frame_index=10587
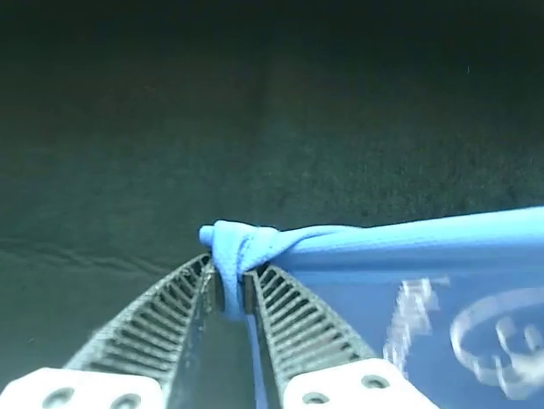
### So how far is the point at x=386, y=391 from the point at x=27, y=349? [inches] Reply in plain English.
Roughly 11.3 inches.

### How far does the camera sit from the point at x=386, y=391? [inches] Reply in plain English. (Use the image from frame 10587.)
2.9 inches from the camera.

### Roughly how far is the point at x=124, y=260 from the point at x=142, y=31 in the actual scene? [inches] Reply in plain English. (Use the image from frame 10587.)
Best guess: 7.3 inches.

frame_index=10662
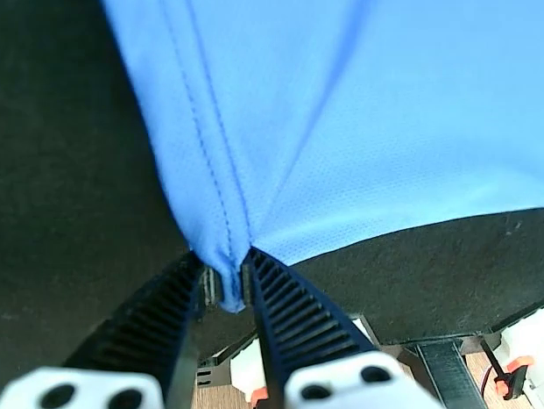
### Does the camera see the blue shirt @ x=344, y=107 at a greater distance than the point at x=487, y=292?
No.

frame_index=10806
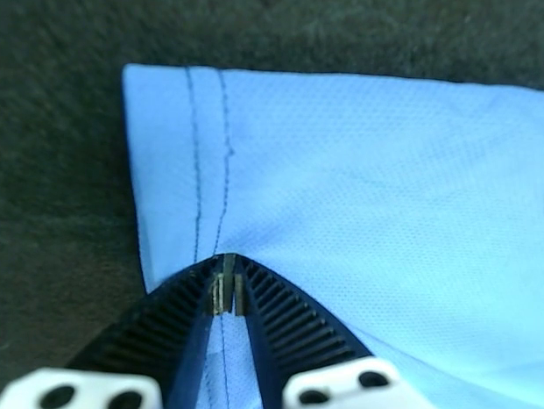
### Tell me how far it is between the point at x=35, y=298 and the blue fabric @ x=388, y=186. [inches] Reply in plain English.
Roughly 5.0 inches in a straight line.

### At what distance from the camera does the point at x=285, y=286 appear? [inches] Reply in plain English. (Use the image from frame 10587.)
About 4.3 inches from the camera.

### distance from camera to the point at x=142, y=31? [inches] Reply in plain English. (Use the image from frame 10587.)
I'd say 12.7 inches.

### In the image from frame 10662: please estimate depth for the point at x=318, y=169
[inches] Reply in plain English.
It's about 5.3 inches away.

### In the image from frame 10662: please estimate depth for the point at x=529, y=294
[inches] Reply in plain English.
The depth is 9.3 inches.

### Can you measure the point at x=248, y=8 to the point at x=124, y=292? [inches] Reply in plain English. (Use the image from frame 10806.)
roughly 4.0 inches

